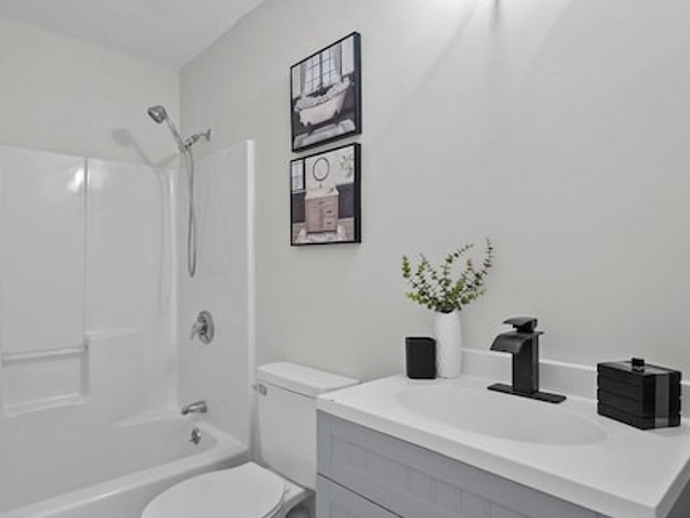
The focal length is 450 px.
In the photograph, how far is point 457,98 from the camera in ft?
4.78

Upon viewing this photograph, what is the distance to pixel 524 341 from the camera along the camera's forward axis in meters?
1.15

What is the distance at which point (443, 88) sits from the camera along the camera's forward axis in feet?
4.89

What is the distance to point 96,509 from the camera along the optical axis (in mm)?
1535

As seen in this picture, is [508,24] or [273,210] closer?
[508,24]

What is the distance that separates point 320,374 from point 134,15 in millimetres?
1948

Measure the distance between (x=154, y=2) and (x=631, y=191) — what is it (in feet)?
6.83

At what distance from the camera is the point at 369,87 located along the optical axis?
1674 mm

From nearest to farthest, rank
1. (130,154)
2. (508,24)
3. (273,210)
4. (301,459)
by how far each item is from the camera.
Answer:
(508,24) < (301,459) < (273,210) < (130,154)

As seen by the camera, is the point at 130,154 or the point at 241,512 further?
the point at 130,154

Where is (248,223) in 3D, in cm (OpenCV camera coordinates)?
(-47, -17, 213)

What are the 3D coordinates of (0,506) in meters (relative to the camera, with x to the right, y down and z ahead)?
(-1.58, 1.13, 1.85)

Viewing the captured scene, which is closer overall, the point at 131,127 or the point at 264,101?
the point at 264,101

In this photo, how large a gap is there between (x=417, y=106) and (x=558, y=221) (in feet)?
1.93

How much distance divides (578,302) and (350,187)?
83 cm

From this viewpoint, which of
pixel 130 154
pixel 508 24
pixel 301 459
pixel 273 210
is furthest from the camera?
pixel 130 154

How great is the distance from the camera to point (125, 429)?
7.51ft

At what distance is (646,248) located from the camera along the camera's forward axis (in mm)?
1139

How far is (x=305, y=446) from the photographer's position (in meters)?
1.63

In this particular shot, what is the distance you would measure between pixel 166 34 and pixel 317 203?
1.40m

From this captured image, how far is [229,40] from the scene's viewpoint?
2.33 metres

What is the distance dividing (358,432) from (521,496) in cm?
39

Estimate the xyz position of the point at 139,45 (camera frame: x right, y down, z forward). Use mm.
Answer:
(-1161, -1202, 2429)
